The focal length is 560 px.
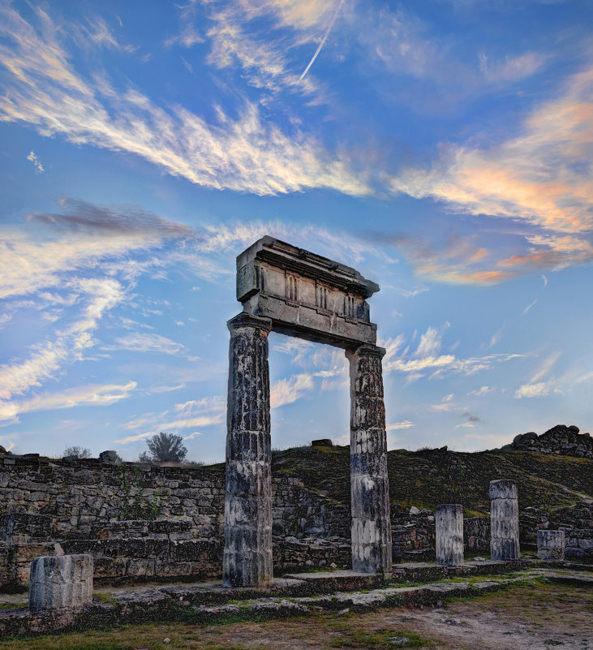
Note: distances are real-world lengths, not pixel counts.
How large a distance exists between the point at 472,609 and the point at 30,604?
23.3 feet

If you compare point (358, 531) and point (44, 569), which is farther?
point (358, 531)

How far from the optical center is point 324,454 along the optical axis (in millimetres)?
24297

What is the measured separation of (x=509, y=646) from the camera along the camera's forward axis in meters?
7.11

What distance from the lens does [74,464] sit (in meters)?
15.8

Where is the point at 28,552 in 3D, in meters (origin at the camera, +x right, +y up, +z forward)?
(-4.80, -4.08, 10.03)

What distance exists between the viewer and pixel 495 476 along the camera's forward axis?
2506 cm

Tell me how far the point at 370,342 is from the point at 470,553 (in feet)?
29.8

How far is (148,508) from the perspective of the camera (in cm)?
1656

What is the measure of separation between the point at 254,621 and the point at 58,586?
2.73 m

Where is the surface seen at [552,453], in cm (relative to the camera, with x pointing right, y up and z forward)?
(1439, -722, 3148)

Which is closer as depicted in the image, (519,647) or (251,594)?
(519,647)

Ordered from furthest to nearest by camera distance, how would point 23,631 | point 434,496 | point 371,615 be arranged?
point 434,496, point 371,615, point 23,631

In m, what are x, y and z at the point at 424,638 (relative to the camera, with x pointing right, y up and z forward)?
(1.66, -4.05, 7.24)

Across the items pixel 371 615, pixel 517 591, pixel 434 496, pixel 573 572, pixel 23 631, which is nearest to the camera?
pixel 23 631

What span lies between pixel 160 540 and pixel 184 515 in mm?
6341

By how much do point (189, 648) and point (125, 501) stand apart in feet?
34.9

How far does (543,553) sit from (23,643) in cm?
1444

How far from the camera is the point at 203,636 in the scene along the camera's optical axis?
706 cm

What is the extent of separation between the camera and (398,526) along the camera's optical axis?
53.0 feet

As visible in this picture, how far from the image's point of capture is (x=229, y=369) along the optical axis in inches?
432

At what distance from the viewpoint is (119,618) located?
753cm

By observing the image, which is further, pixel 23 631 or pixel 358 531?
pixel 358 531
